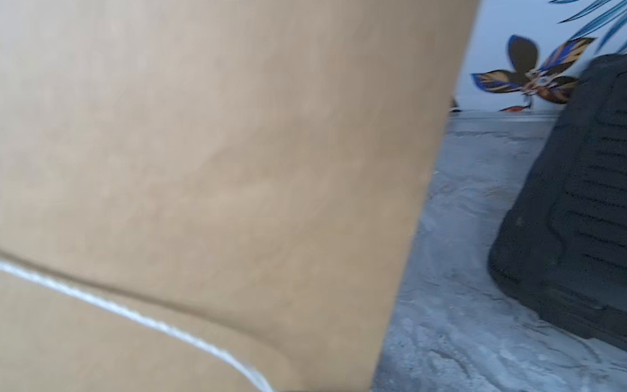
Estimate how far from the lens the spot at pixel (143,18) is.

approximately 0.053m

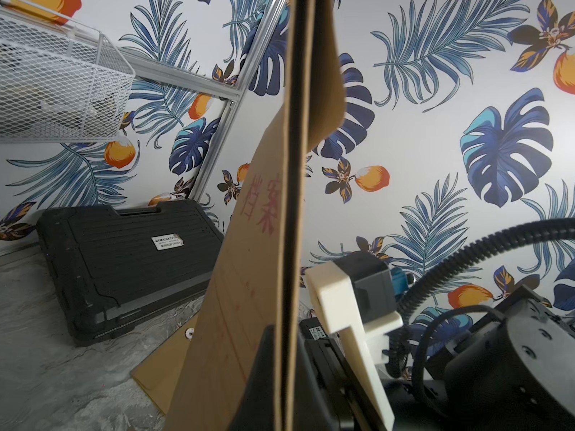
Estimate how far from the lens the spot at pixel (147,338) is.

approximately 0.480m

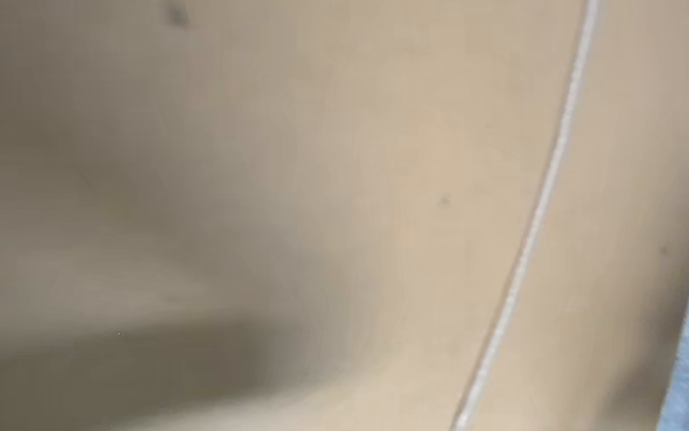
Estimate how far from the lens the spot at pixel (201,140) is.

approximately 0.074m

